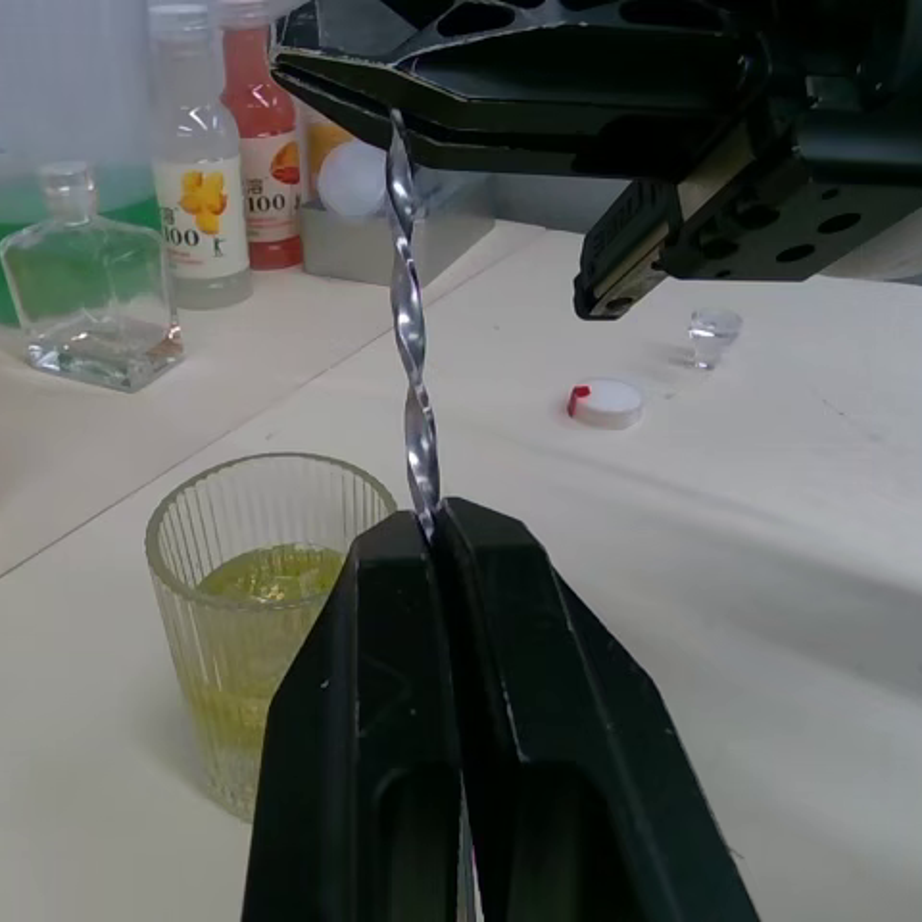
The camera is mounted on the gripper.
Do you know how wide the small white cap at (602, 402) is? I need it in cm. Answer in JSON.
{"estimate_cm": 3.9}

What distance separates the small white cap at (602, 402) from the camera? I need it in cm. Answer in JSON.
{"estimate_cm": 40.4}

